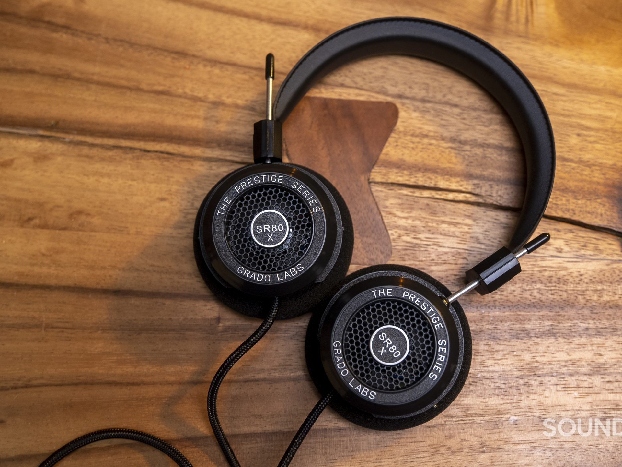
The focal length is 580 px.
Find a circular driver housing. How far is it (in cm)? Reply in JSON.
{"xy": [390, 348], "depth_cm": 22.9}
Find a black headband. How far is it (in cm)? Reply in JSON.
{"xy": [455, 59], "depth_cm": 27.7}
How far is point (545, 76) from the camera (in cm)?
30.2
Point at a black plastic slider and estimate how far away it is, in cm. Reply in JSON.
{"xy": [267, 125], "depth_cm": 25.2}
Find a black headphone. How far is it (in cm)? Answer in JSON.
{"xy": [316, 240], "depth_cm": 23.8}
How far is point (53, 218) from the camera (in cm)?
26.7
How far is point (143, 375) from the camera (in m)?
0.25
